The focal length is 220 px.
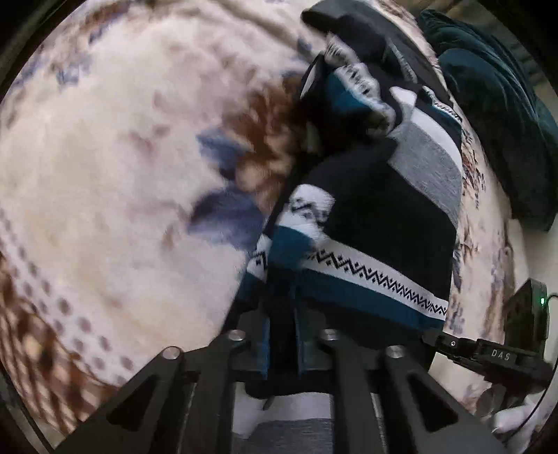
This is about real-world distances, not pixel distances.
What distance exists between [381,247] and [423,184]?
7.7 centimetres

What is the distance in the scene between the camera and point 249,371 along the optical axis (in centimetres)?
6.2

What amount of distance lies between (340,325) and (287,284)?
0.180 ft

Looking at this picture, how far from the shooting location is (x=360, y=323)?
5.42 inches

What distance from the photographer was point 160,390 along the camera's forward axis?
1.84 inches

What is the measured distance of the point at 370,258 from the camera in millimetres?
143

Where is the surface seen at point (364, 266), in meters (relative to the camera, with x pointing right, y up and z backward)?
(0.057, -0.021, -0.141)

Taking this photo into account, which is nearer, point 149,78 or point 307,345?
point 307,345

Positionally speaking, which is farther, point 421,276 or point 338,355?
point 421,276

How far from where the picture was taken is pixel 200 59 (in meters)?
0.140

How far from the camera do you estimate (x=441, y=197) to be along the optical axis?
164 millimetres

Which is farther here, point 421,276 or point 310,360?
point 421,276

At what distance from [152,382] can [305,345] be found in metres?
0.059

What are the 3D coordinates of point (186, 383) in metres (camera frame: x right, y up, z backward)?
(-0.035, -0.054, -0.059)

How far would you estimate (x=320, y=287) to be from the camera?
0.138 meters

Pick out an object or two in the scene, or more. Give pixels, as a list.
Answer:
- striped knit garment (377, 210)
- dark teal cushion (488, 105)
- cream floral blanket (122, 157)

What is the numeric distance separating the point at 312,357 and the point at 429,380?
0.043 m

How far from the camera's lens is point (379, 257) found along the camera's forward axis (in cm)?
14.5
